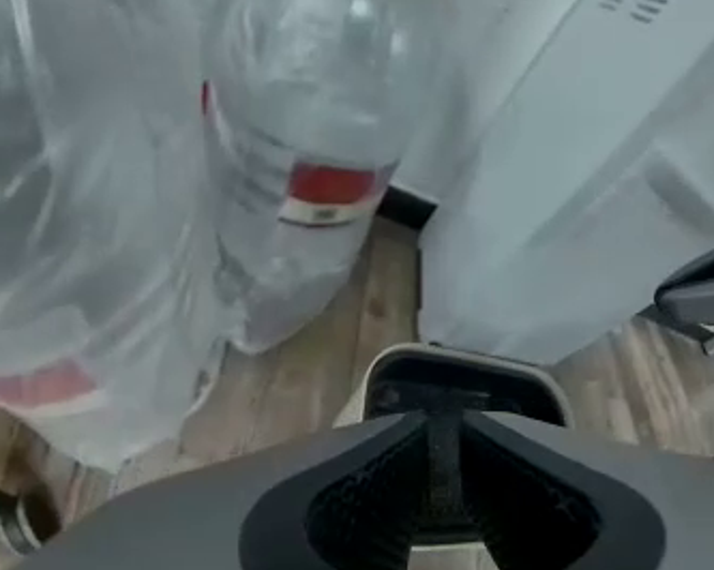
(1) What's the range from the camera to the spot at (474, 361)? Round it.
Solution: About 33 centimetres.
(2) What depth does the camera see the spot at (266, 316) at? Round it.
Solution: About 45 centimetres.
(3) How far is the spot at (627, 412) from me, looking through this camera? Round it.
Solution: About 54 centimetres.
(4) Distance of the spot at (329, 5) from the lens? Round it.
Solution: About 22 centimetres.
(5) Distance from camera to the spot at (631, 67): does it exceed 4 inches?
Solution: Yes.
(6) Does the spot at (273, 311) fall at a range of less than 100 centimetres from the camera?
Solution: Yes.
